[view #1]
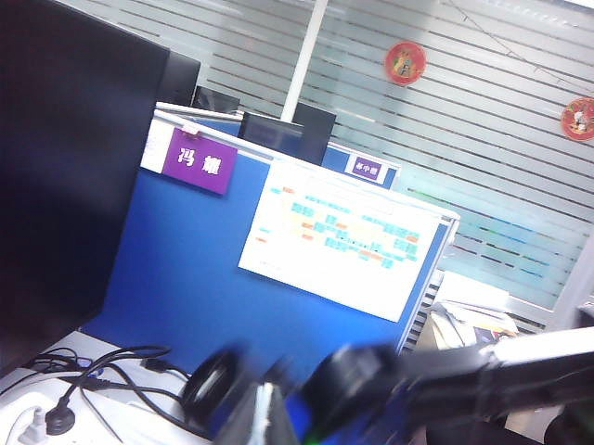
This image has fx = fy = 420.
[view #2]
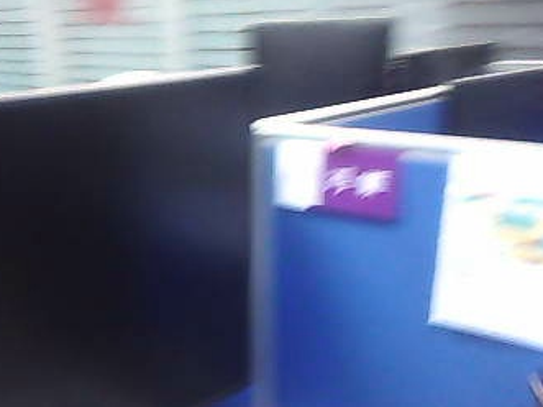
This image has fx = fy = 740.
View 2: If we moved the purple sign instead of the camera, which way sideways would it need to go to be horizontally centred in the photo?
Left
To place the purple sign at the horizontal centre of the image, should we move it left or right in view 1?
Right
